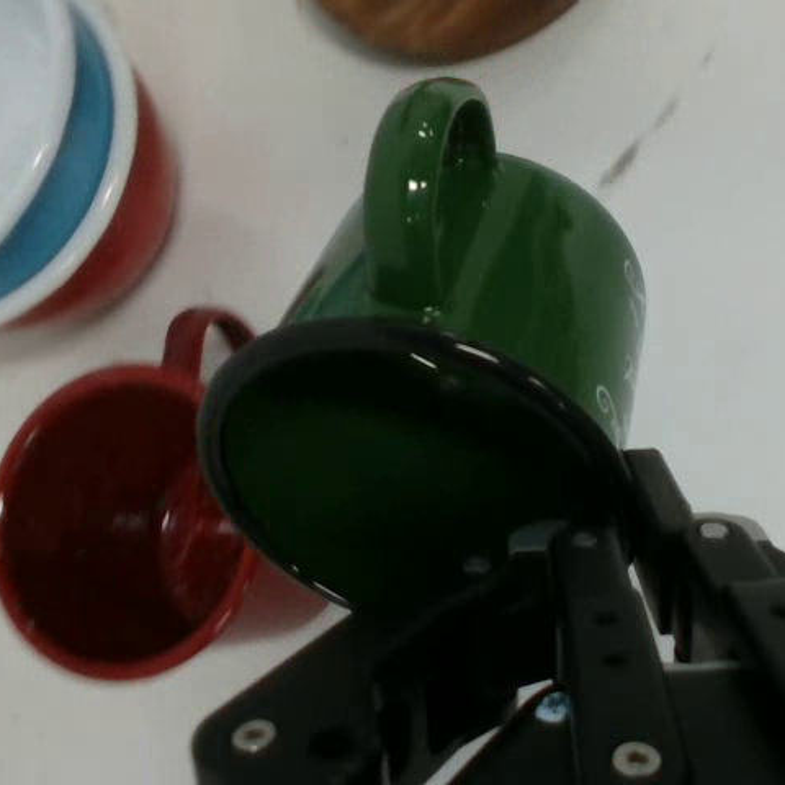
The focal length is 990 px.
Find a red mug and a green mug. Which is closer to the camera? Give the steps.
Red mug: pixel (110, 542), depth ~ 37.3 cm
Green mug: pixel (455, 326), depth ~ 16.2 cm
Compare the depths: 16.2 < 37.3
Answer: green mug
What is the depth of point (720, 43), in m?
0.369
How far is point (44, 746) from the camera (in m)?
0.400
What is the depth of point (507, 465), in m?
0.210
